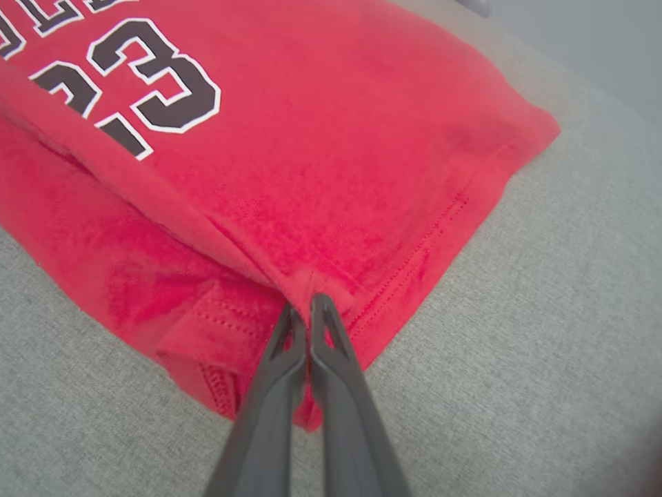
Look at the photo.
Q: How far into the scene is the spot at pixel 196,402, counting from the camera? Use a full sentence.
A: From where the picture was taken, the spot at pixel 196,402 is about 5.1 inches away.
Q: I'd like the distance from the camera to the spot at pixel 492,417. Use a full sentence.
A: The spot at pixel 492,417 is at a depth of 5.9 inches.
Q: What is the Euclidean distance between the spot at pixel 590,281 and the garment at 309,138? Use a full sentence.
A: The real-world distance between the spot at pixel 590,281 and the garment at 309,138 is approximately 6.5 inches.
Q: i need the depth for the garment at 309,138
Use a full sentence.
A: From the viewpoint of this photo, the garment at 309,138 is 6.6 inches away.
Q: Distance of the spot at pixel 602,365 from the lens? Use a full sentence.
A: The spot at pixel 602,365 has a depth from the camera of 6.8 inches.
Q: Need the closer of the spot at pixel 3,154 and the spot at pixel 590,281 to the camera. Use a full sentence.
A: The nearer to the camera, of the spot at pixel 3,154 and the spot at pixel 590,281, is the spot at pixel 3,154.
Q: What's the distance from my viewpoint to the spot at pixel 168,66? Use a full sentence.
A: Seen from the camera, the spot at pixel 168,66 lies at a depth of 6.6 inches.
Q: What's the camera's distance to the spot at pixel 176,186? Use a full sentence.
A: The spot at pixel 176,186 is at a depth of 5.8 inches.
